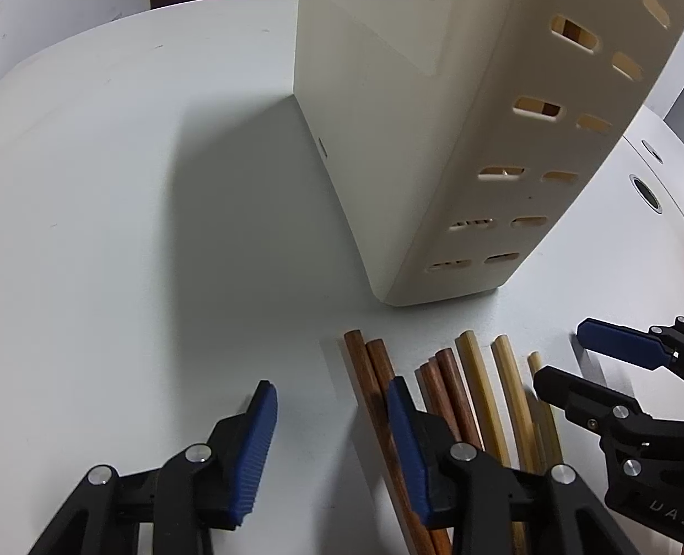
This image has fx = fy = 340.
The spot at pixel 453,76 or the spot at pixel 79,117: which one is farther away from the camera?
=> The spot at pixel 79,117
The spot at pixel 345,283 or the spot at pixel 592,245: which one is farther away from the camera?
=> The spot at pixel 592,245
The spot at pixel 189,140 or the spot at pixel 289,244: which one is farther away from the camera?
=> The spot at pixel 189,140
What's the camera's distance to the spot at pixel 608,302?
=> Roughly 7.0 inches
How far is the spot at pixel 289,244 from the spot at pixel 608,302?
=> Roughly 8.2 inches
